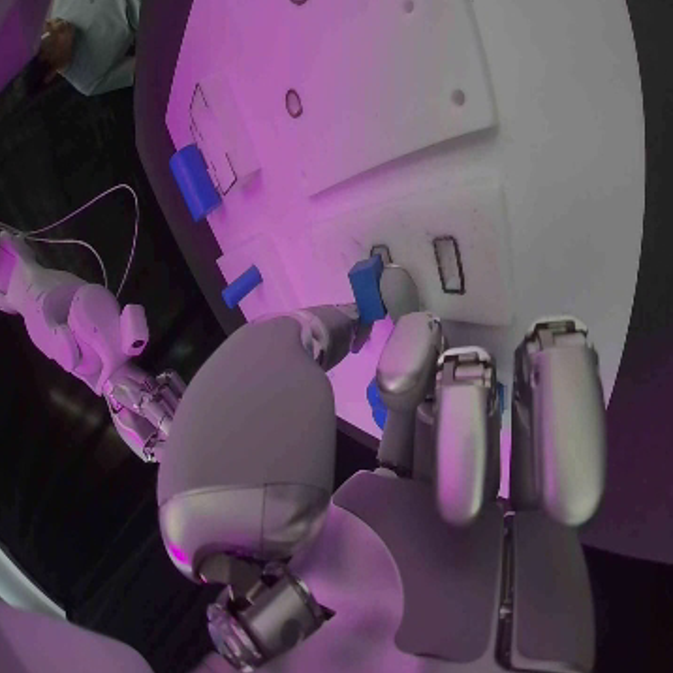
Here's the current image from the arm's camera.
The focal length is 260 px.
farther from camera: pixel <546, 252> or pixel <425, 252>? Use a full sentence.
Seen from the camera, of pixel <546, 252> and pixel <425, 252> the further one is pixel <425, 252>.
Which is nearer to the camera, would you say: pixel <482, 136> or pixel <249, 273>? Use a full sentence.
Checking pixel <482, 136> against pixel <249, 273>, the one with less depth is pixel <482, 136>.
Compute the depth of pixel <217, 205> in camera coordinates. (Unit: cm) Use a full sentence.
Pixel <217, 205> is at a depth of 24.2 centimetres.
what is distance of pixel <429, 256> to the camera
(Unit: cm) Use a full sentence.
Pixel <429, 256> is at a depth of 10.8 centimetres.
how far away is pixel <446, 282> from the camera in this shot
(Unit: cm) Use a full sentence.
From where the picture was taken, pixel <446, 282> is about 10.8 centimetres away.
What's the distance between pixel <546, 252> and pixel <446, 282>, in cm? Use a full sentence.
distance from pixel <546, 252> to pixel <446, 282> is roughly 4.5 centimetres
